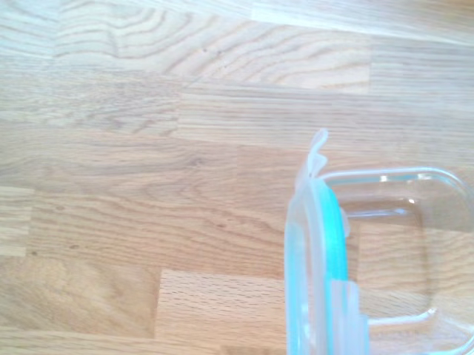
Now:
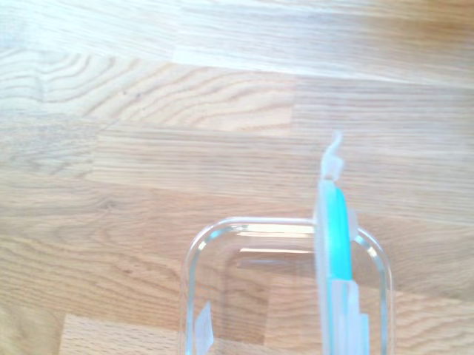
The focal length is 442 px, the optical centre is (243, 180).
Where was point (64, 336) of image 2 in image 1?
[161, 291]
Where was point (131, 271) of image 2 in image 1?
[225, 225]
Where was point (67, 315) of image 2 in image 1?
[163, 270]
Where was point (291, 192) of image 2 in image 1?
[373, 146]
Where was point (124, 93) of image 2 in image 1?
[204, 50]
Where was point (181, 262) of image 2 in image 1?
[275, 214]
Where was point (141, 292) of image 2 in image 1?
[237, 245]
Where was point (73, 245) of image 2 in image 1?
[164, 202]
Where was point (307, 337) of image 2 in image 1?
[395, 277]
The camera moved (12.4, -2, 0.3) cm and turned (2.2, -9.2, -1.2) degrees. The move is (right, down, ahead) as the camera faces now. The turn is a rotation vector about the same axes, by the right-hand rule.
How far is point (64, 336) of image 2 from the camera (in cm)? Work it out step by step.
Match in image 1: (161, 291)
Lens distortion: small
With the camera's turn undone = (161, 291) rotated by (-2.2, 9.2, 1.2) degrees = (230, 306)
Disparity in x = 230 - 64 = 166 px
Pixels from centre = 230 - 243 = -13 px
Depth = (focal length × move right - pixels from centre × move ahead) / disparity = (442 × 12.4 - (-13) × 0.3) / 166 = (5480.8 - (-3.9)) / 166 = 5484.7 / 166 = 33.0 cm
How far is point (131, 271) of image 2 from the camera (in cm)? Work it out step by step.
Match in image 1: (225, 225)
Lens distortion: small
With the camera's turn undone = (225, 225) rotated by (-2.2, 9.2, 1.2) degrees = (295, 243)
Disparity in x = 295 - 131 = 164 px
Pixels from centre = 295 - 243 = 52 px
Depth = (focal length × move right - pixels from centre × move ahead) / disparity = (442 × 12.4 - 52 × 0.3) / 164 = (5480.8 - 15.6) / 164 = 5465.2 / 164 = 33.3 cm
